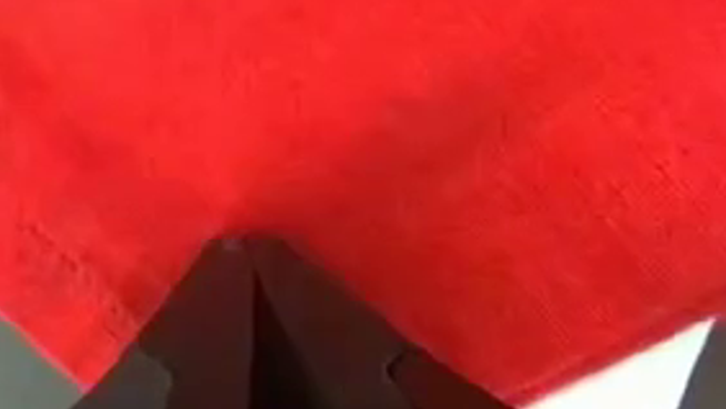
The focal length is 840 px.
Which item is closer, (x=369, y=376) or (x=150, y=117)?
(x=369, y=376)

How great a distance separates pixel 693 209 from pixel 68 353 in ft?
0.241

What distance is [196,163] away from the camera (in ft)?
0.322

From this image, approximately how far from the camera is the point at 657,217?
0.095 metres

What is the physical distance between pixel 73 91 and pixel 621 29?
5.9cm

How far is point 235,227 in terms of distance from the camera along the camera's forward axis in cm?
10.2

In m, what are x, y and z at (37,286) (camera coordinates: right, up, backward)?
(-0.040, -0.010, -0.099)

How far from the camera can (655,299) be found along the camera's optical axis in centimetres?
9.7

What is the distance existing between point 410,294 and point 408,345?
2.8 cm

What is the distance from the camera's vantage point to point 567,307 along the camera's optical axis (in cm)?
9.8

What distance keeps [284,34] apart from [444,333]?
0.039 metres

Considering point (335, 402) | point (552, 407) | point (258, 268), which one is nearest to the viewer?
point (335, 402)

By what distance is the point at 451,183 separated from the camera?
97 millimetres

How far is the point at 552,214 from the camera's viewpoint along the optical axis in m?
0.096

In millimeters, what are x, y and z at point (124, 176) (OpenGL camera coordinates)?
(-29, 3, -98)

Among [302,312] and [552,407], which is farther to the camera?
[552,407]

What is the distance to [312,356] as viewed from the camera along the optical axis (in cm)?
7.0

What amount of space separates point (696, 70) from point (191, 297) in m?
0.055

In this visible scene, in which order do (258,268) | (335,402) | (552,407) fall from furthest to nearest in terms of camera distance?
(552,407), (258,268), (335,402)

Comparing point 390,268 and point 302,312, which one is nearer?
point 302,312

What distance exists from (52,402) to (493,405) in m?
0.083

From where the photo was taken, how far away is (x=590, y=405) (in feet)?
0.366

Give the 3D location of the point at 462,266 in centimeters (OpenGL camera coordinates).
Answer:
(1.1, -0.7, -10.0)
